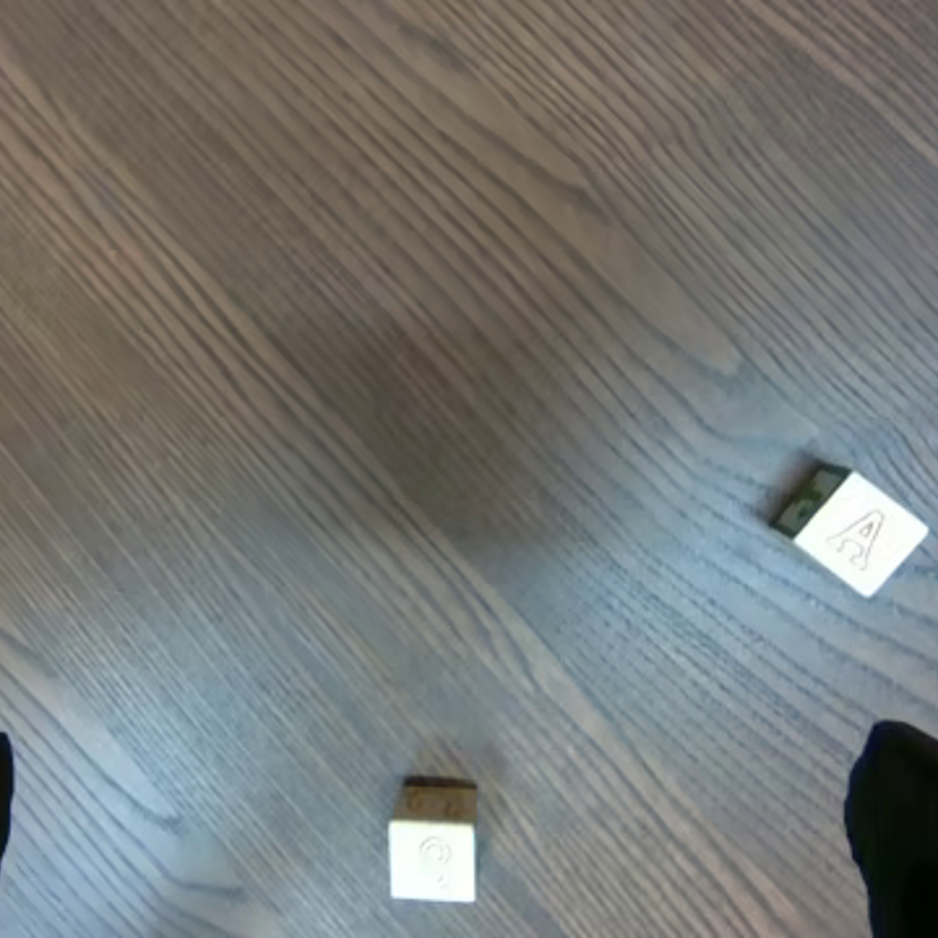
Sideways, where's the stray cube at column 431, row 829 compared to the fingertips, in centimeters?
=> right: 1.3 cm
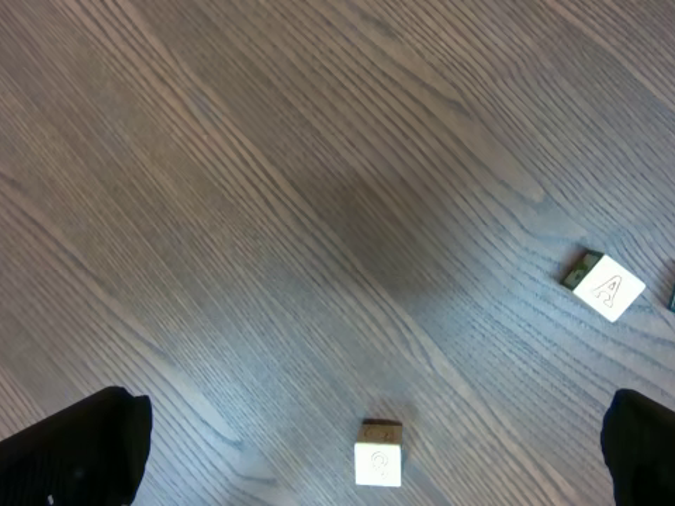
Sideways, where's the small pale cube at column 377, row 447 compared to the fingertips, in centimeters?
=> right: 1.3 cm
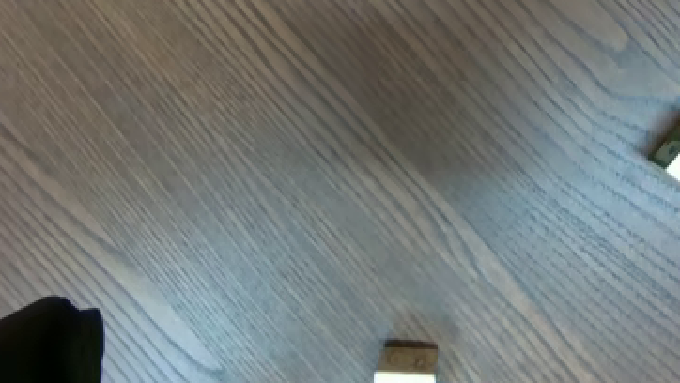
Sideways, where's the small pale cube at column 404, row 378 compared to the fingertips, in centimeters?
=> right: 1.3 cm
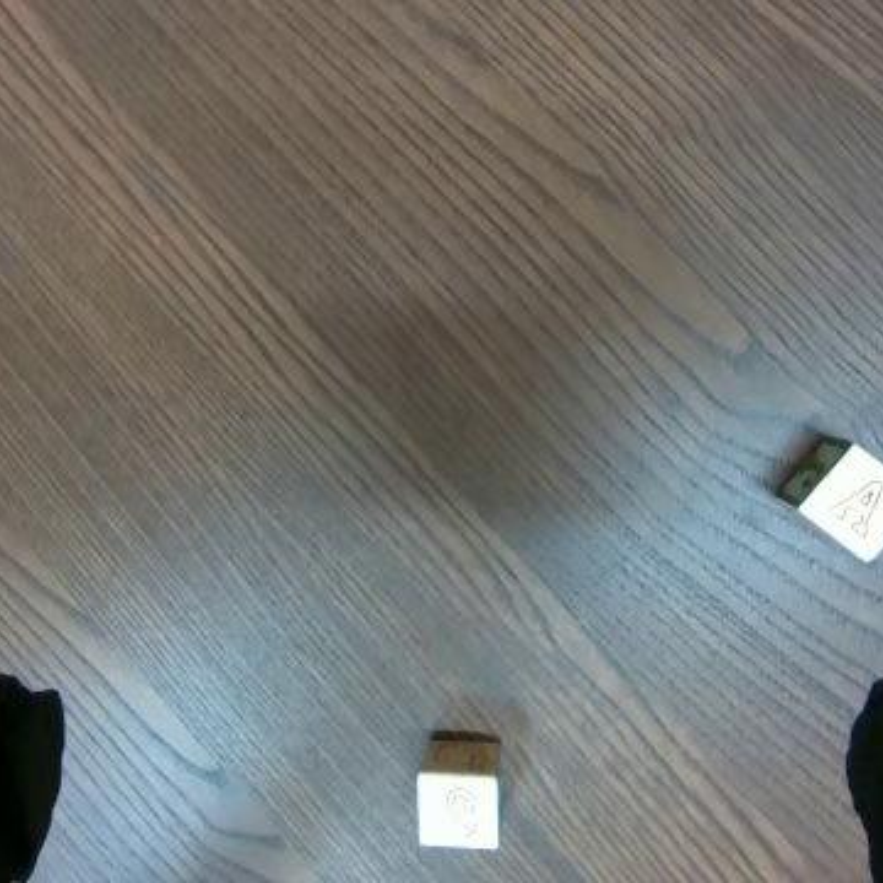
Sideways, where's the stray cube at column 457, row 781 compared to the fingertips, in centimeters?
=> right: 1.3 cm
